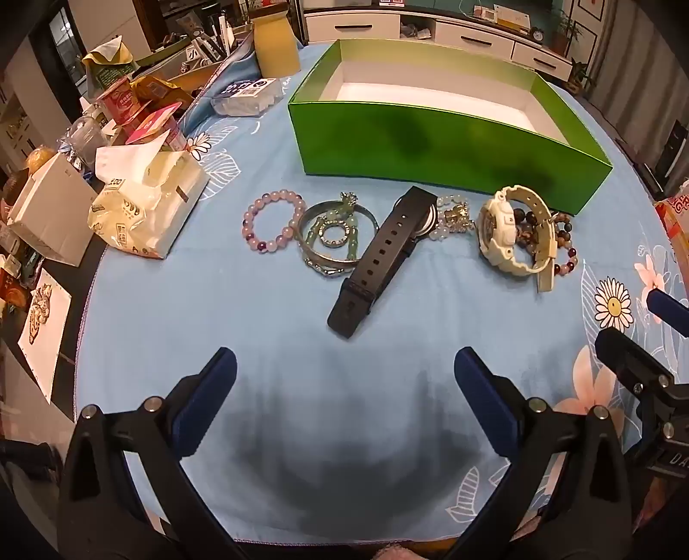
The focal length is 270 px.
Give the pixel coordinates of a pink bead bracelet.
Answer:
(272, 226)

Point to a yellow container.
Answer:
(275, 43)

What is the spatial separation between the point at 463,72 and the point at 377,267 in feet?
1.023

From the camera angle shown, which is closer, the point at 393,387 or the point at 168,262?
the point at 393,387

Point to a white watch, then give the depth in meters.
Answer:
[512, 234], 0.142 meters

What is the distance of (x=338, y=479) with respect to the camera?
119mm

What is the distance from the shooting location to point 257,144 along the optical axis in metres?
0.249

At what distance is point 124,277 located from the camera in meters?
0.189

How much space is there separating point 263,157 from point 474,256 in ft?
0.695

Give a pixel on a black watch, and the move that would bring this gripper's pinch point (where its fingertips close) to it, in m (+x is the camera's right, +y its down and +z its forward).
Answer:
(383, 258), offset (0.022, -0.043, 0.020)

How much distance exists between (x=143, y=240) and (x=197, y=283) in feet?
0.218

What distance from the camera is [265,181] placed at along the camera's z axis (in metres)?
0.221

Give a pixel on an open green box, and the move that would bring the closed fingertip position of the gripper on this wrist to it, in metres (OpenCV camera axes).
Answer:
(448, 146), offset (0.076, -0.127, 0.036)

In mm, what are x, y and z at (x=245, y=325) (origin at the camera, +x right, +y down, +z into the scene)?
(-65, 35, 165)

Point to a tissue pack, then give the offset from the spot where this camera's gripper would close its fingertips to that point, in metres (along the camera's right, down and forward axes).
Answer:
(146, 206), offset (-0.159, -0.088, 0.034)

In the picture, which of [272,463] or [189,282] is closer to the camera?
[272,463]

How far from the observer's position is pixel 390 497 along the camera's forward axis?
11.1 cm

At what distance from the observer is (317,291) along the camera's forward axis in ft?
0.565

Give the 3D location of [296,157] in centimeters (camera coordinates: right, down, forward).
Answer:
(-4.5, -11.0, 23.3)

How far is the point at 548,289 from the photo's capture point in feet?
0.483

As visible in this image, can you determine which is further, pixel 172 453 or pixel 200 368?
pixel 200 368

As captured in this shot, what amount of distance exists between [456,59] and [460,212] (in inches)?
9.57

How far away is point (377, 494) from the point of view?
0.370 feet
